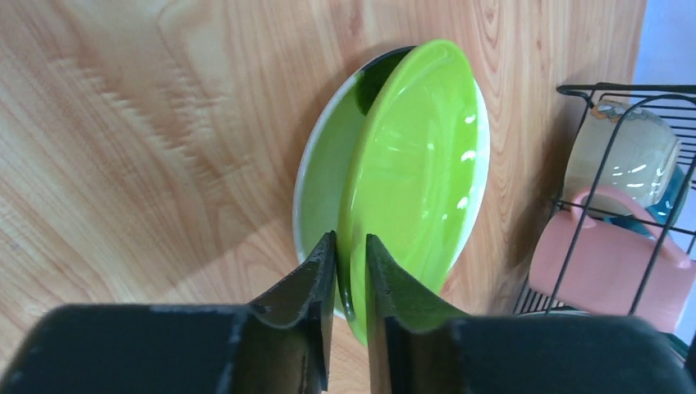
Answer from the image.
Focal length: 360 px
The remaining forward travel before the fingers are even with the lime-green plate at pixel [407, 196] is 0.046 m.
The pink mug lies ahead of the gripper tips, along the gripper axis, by 0.066 m.
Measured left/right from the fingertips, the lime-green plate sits 0.031 m to the right.
